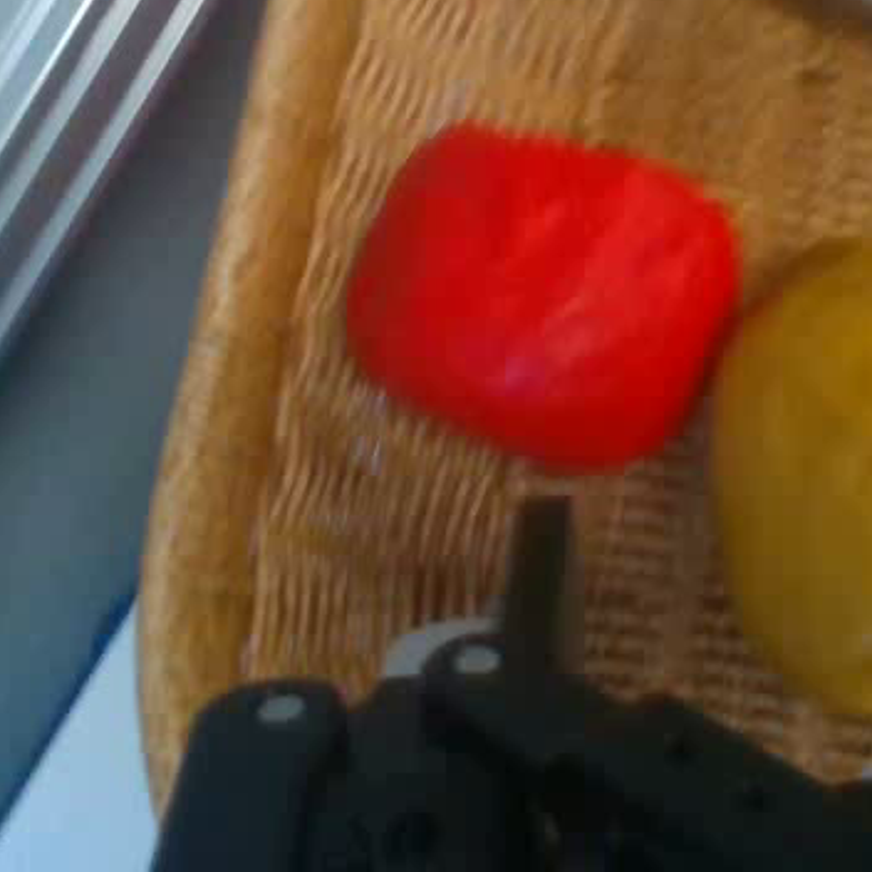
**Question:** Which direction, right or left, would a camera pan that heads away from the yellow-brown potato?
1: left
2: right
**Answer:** 1

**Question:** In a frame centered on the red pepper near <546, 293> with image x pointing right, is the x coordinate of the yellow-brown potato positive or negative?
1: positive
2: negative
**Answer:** 1

